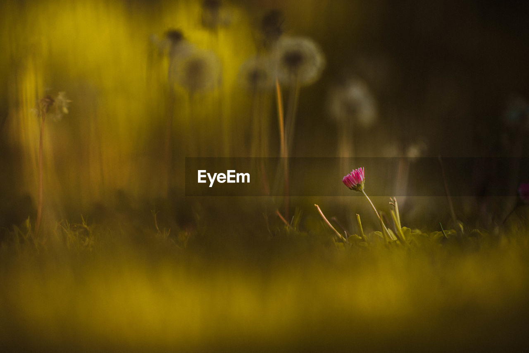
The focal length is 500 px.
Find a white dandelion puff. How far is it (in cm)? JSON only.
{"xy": [299, 61], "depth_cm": 41.8}
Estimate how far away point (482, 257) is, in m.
0.359
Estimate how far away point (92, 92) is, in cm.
39.8
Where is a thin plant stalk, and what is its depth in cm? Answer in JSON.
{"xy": [283, 143], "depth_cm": 41.1}
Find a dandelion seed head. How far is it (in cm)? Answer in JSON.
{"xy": [352, 102], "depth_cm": 41.5}
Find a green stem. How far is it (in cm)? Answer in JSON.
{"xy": [40, 176], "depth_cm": 39.5}
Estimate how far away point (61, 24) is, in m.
0.404
